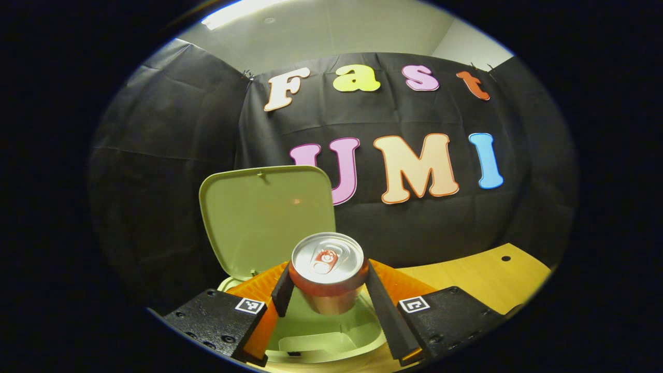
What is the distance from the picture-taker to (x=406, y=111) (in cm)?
59.3

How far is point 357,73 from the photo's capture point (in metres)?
0.635

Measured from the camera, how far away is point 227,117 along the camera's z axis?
644 mm

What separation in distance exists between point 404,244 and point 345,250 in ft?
2.008

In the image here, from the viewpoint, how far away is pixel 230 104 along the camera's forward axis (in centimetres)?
64.6

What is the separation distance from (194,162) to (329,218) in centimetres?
61.7

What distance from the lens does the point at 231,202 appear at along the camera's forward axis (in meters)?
0.200

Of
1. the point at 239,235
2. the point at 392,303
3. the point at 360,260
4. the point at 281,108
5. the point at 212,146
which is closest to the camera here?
the point at 392,303

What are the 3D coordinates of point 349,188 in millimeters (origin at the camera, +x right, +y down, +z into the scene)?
(72, 1, 646)

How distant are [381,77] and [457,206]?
77.7cm

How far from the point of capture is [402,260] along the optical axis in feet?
2.007

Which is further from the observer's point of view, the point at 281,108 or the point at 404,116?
the point at 281,108

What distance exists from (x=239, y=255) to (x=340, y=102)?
746 millimetres

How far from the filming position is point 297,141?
2.276 ft

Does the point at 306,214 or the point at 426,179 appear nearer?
the point at 306,214

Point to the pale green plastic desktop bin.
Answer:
[331,336]

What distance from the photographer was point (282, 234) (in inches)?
8.80

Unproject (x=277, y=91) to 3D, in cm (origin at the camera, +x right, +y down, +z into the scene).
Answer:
(-30.2, -61.1, 72.1)
